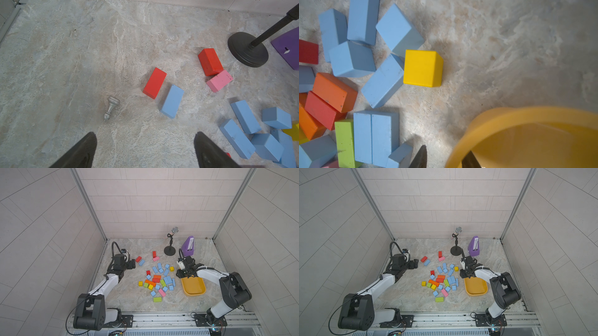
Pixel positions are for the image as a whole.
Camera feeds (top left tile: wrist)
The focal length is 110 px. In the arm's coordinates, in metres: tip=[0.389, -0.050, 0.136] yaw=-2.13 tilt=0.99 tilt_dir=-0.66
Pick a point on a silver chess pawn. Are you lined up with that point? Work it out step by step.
Silver chess pawn: at (110, 107)
Where the gripper would land if lowered straight down: (136, 137)
Gap right in the picture ≈ -0.047 m
Gap up in the picture ≈ 0.044 m
Picture right, in the arm's axes = (cos(yaw), sin(yaw)) = (cos(-2.13), sin(-2.13)) = (-0.531, -0.848)
Picture up, in the arm's axes = (-sin(yaw), cos(yaw)) = (0.848, -0.531)
Move = gap right * picture right + gap up * picture up = -0.047 * (-0.531, -0.848) + 0.044 * (0.848, -0.531) = (0.062, 0.016) m
Target = tip + move = (0.389, -0.050) + (0.062, 0.016) = (0.451, -0.034) m
Length of the move = sqrt(0.062^2 + 0.016^2) = 0.064 m
Lined up (within 0.02 m)? 0.064 >= 0.02, so no
